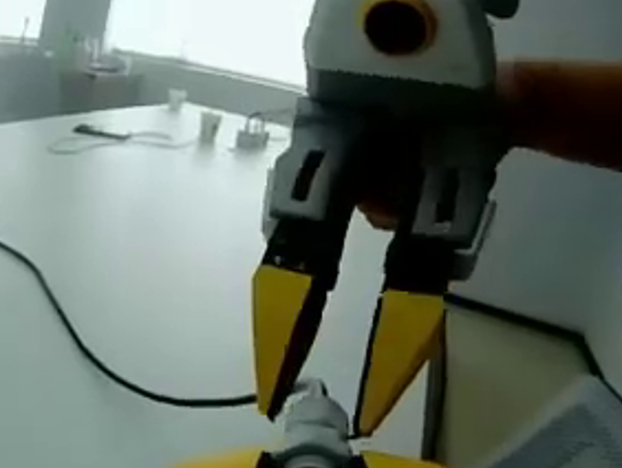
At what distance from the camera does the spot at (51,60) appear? Roughly 1.733 metres from the viewpoint.
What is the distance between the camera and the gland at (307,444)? Roughly 0.114 metres from the viewpoint.
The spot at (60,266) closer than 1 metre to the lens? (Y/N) Y
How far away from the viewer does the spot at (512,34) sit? About 2.022 metres.
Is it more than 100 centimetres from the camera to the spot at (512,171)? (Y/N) Y
